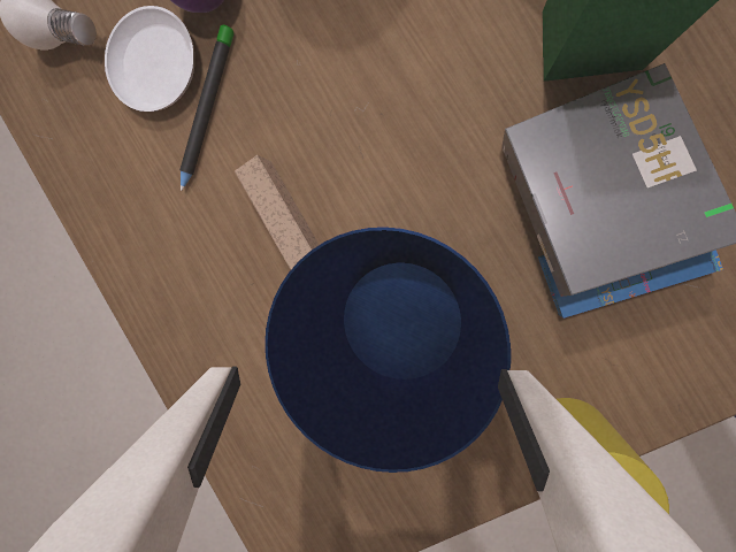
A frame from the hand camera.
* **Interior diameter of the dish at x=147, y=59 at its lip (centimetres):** 5.6
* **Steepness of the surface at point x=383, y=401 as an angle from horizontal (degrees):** 72
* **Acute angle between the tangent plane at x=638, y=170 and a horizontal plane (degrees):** 9
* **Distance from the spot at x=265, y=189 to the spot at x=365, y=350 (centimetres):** 10.4
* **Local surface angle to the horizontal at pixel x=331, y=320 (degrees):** 70
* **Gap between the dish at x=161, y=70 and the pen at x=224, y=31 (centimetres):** 0.7
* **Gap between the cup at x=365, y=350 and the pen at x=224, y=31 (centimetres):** 11.1
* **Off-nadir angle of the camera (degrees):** 12
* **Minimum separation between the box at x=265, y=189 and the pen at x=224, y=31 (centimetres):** 3.4
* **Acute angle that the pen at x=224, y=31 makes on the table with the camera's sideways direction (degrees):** 70
